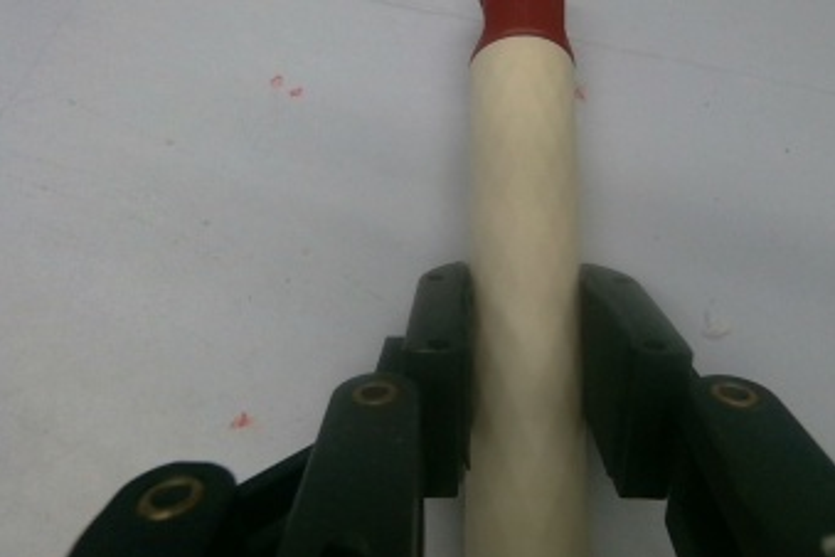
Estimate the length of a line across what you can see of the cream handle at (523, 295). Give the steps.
Actual size ~ 1.7 cm
Edges: (476, 295), (577, 295)
Size in pixels = 577 - 476 = 101 px
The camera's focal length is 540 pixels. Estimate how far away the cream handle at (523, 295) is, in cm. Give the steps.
Depth = focal length * actual size / size in pixels = 540 * 1.7 / 101 = 9.1 cm
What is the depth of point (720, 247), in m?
0.125
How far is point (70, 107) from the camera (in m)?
0.131
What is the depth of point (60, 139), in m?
0.128
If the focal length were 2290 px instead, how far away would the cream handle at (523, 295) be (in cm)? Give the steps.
Depth = focal length * actual size / size in pixels = 2290 * 1.7 / 101 = 38.5 cm
